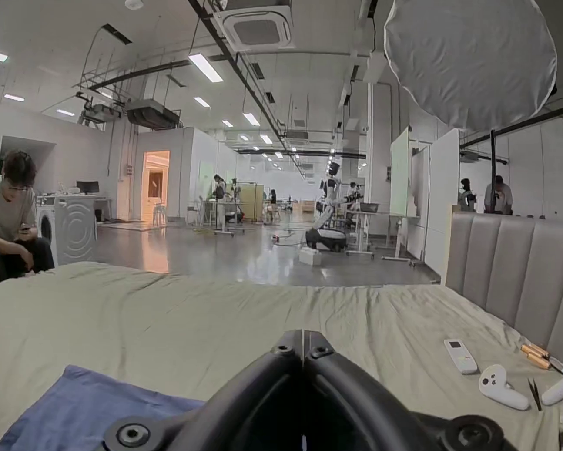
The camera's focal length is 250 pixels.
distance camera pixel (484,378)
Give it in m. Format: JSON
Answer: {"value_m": 0.318}
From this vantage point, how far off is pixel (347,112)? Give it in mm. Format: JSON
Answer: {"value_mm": 6705}
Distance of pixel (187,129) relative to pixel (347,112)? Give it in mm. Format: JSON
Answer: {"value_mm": 4798}
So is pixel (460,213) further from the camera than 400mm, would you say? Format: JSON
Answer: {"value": true}
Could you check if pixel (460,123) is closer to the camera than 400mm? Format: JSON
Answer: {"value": false}
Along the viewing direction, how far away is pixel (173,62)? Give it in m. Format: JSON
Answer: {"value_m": 4.187}
